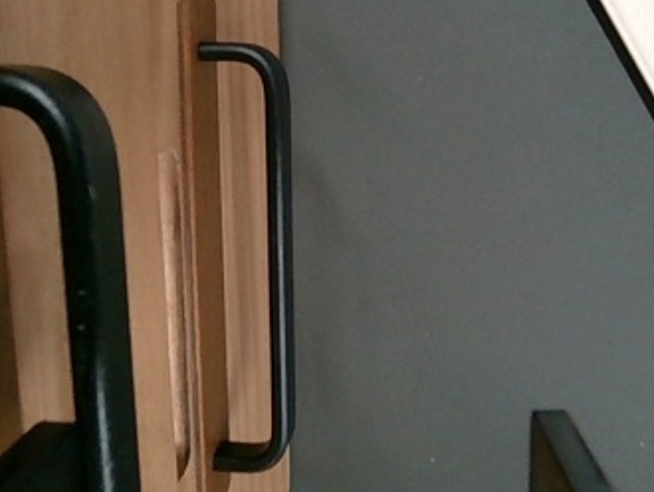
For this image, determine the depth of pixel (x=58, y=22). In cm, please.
18.9 centimetres
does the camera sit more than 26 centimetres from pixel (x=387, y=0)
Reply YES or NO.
YES
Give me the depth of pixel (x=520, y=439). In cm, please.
43.6 centimetres
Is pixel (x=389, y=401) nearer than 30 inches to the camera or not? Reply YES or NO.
YES
